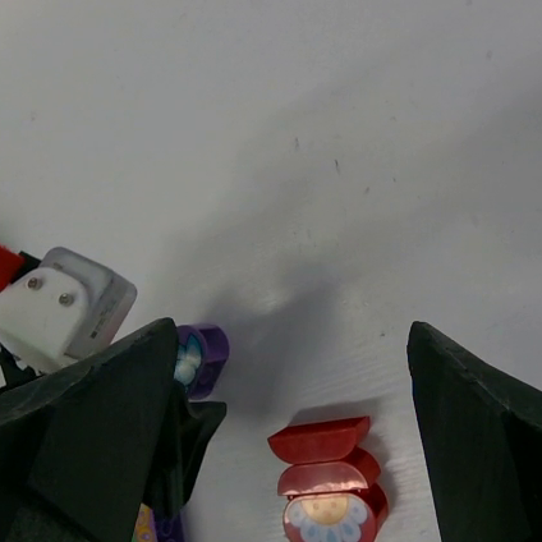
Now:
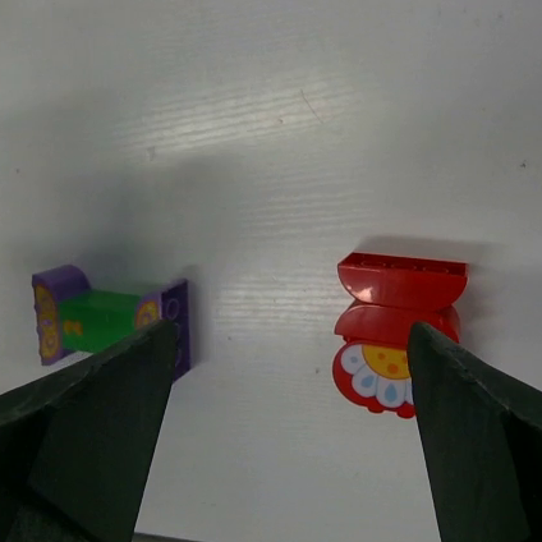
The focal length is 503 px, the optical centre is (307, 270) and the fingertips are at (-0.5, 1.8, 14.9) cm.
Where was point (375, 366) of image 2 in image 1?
[313, 516]
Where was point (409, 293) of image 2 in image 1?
[323, 449]
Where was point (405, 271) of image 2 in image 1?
[321, 432]
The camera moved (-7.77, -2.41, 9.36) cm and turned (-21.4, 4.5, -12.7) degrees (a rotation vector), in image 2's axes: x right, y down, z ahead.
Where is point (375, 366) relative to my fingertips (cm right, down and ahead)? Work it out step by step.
In image 1: (313, 516)
Lens distortion: small
Without the rotation = (313, 516) rotated by (21.4, -4.5, 12.7) degrees = (245, 305)
Shift in x = 245 - 375 = -130 px
Pixels from centre = 245 - 307 = -62 px
Depth = (focal length · move right - pixels from centre · move ahead) / shift = (503 · (-7.77) - (-62) · 9.36) / (-130) = (-3908.31 - (-580.32)) / (-130) = -3327.99 / (-130) = 25.6 cm
Right of the camera = (x - centre x) · depth / focal length = (375 - 307) · 25.6 / 503 = 3.5 cm
Down from the camera = (y - centre y) · depth / focal length = (366 - 270) · 25.6 / 503 = 4.9 cm
Offset = (right, down, depth) - fingertips = (3.5, 4.9, 25.6) - (-0.5, 1.8, 14.9) = (4.0, 3.1, 10.7) cm
Between the fingers? no
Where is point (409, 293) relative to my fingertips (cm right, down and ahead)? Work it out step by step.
In image 1: (323, 449)
Lens distortion: small
Without the rotation = (323, 449) rotated by (21.4, -4.5, 12.7) degrees = (266, 251)
Shift in x = 266 - 409 = -143 px
Pixels from centre = 266 - 307 = -41 px
Depth = (focal length · move right - pixels from centre · move ahead) / shift = (503 · (-7.77) - (-41) · 9.36) / (-143) = (-3908.31 - (-383.76)) / (-143) = -3524.55 / (-143) = 24.6 cm
Right of the camera = (x - centre x) · depth / focal length = (409 - 307) · 24.6 / 503 = 5.0 cm
Down from the camera = (y - centre y) · depth / focal length = (293 - 270) · 24.6 / 503 = 1.1 cm
Offset = (right, down, depth) - fingertips = (5.0, 1.1, 24.6) - (-0.5, 1.8, 14.9) = (5.5, -0.7, 9.7) cm
Between the fingers? no
